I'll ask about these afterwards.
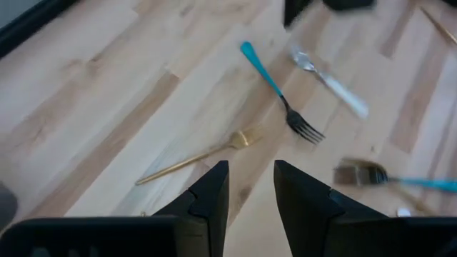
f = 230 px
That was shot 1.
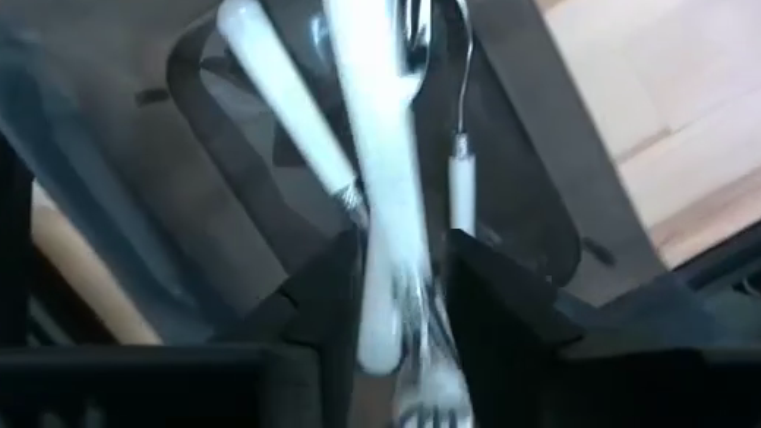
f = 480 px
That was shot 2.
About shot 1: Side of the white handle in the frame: right.
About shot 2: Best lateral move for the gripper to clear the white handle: right.
